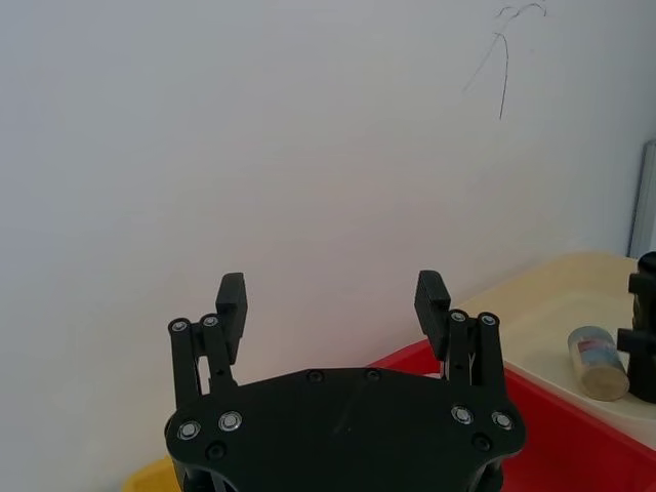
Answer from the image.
Operator: Next, the distance between the cream tub near x=542, y=306 and the small jar near x=599, y=362.
Options: 21.4 centimetres | 10.2 centimetres | 31.0 centimetres | 14.8 centimetres
Robot: 21.4 centimetres
Operator: Ranking the cream tub and the small jar by distance from the camera, which comes out farther?
Options: the cream tub | the small jar
Robot: the cream tub
Operator: How big is the small jar along its longest side?
Options: 20.4 centimetres | 44.1 centimetres | 9.4 centimetres
Robot: 9.4 centimetres
